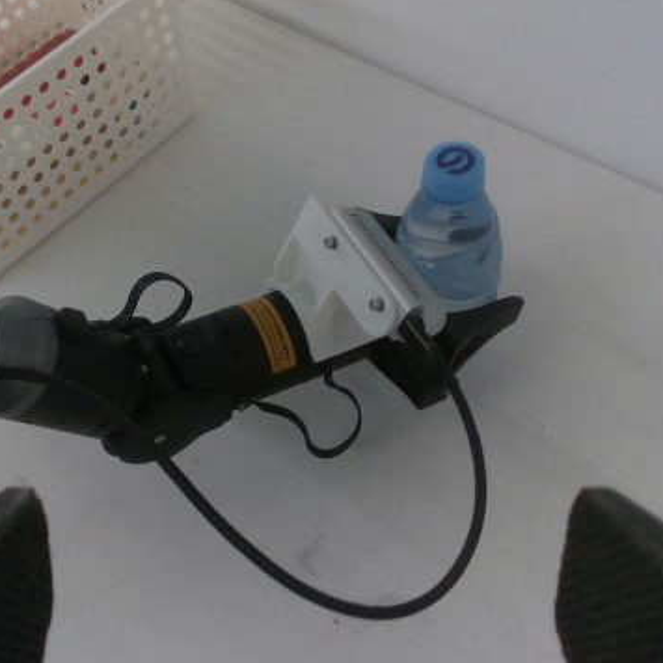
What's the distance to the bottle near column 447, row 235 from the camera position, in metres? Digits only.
0.447
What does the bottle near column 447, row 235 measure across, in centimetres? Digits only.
5.4
